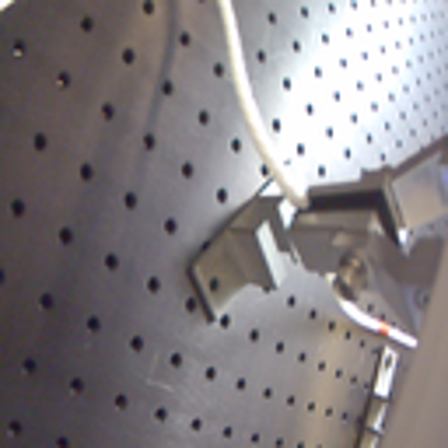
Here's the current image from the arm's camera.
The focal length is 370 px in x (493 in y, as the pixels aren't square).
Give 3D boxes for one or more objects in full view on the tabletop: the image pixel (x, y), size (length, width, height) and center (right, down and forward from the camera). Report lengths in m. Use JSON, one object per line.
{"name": "metal bracket", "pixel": [253, 250], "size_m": [0.067, 0.037, 0.029], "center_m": [0.018, 0.013, 0.207]}

